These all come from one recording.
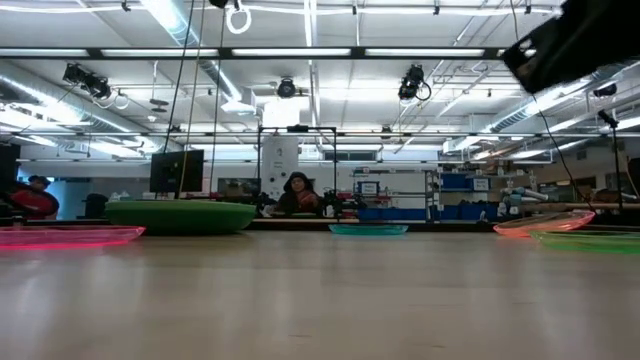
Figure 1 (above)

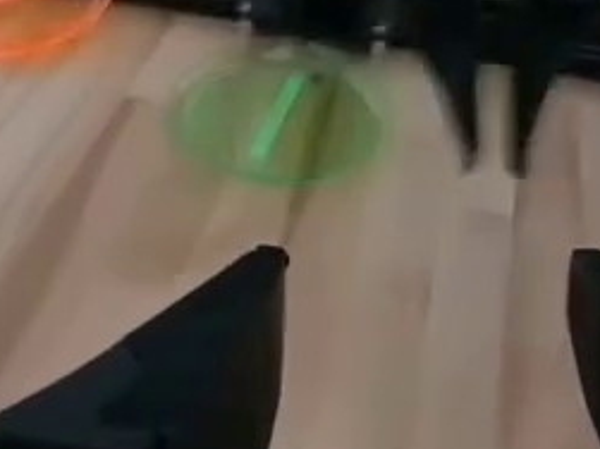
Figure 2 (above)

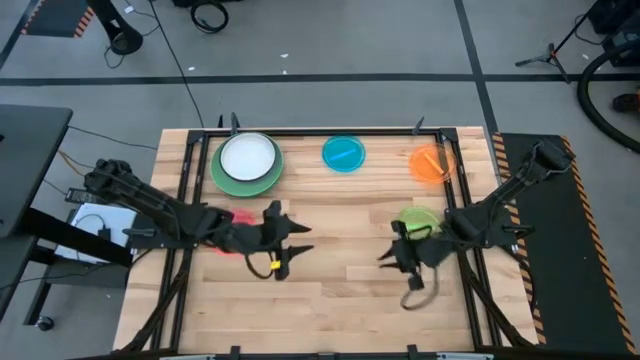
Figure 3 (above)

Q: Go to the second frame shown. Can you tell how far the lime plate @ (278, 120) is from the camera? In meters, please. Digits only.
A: 0.549
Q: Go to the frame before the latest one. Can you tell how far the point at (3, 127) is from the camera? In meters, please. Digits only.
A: 0.537
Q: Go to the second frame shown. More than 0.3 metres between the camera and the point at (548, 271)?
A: yes
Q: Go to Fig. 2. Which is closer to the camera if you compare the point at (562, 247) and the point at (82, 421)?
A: point at (82, 421)
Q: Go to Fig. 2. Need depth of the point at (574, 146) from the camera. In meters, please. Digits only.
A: 0.544
